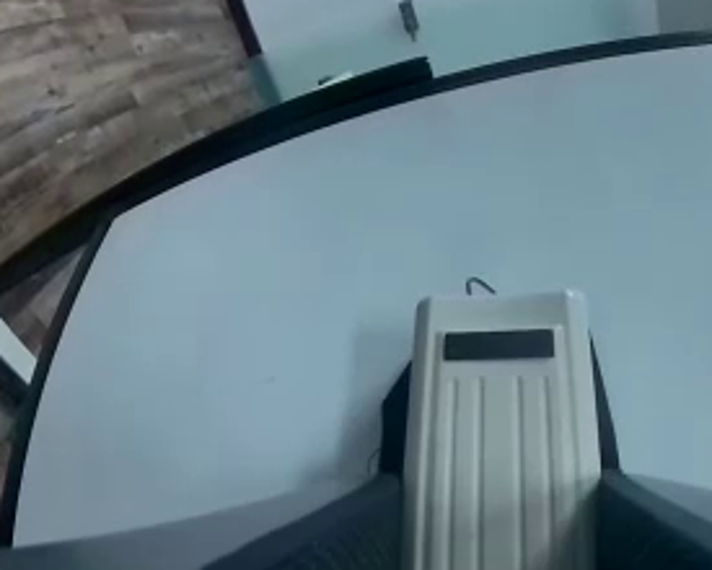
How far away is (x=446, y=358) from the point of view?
0.331ft

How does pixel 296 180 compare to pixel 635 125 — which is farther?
pixel 296 180

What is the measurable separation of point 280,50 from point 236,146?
214.8 centimetres

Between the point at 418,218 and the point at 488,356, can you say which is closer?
the point at 488,356

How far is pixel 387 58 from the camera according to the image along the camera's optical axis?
197.5 cm

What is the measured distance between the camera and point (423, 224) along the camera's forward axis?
0.19 m

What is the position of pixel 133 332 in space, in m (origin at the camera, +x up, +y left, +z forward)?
(-0.029, 0.142, 0.250)

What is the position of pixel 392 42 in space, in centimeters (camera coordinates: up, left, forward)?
(128.1, -12.4, 192.4)

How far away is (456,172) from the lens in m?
0.20

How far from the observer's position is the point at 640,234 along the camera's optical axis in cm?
13.2

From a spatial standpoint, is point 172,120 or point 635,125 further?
point 172,120

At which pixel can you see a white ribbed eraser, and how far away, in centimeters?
(498, 498), 8.4 centimeters

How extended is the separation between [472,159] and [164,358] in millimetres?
203

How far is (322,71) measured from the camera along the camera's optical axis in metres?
2.10

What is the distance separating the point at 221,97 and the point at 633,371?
2.17 m

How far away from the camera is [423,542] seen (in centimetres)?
8.6

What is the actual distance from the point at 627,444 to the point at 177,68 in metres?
2.05

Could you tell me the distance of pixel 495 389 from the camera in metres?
0.09
